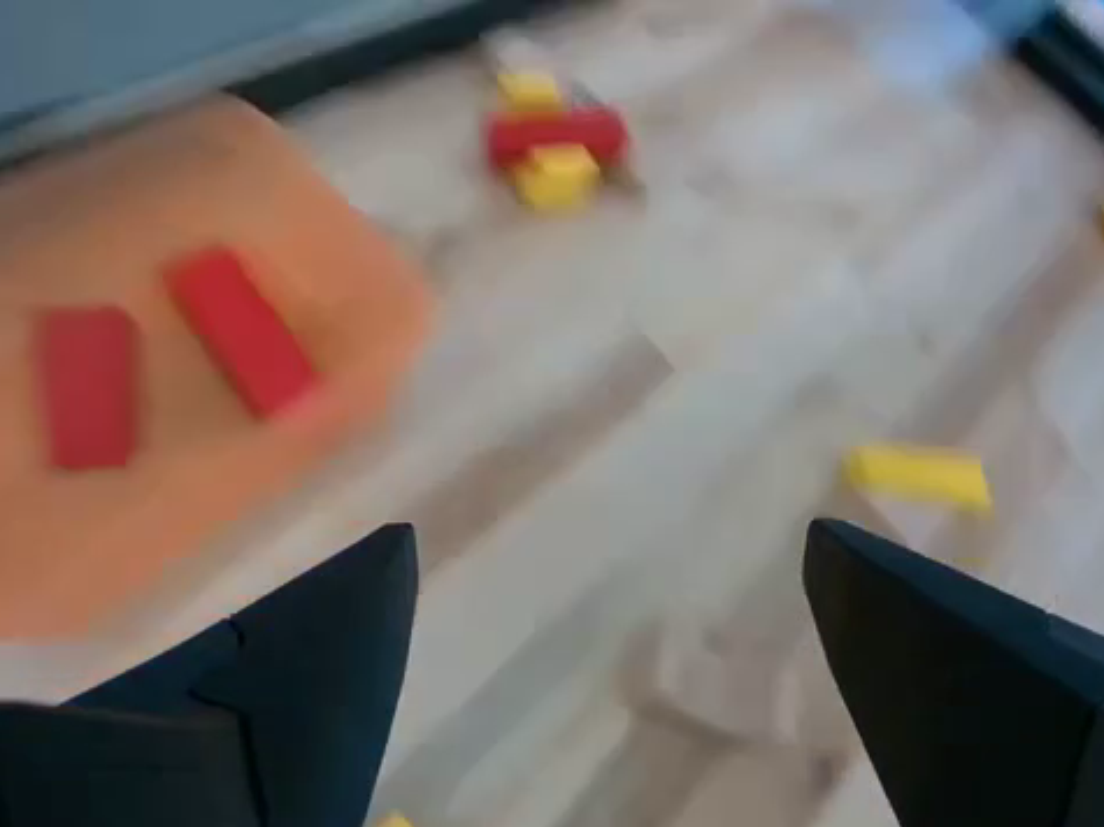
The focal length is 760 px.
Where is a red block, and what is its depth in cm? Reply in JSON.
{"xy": [252, 347], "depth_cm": 30.6}
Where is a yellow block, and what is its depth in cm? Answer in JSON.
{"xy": [935, 475], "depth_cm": 37.8}
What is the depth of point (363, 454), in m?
0.316
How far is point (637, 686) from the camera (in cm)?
30.8
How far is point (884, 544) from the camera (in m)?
0.095
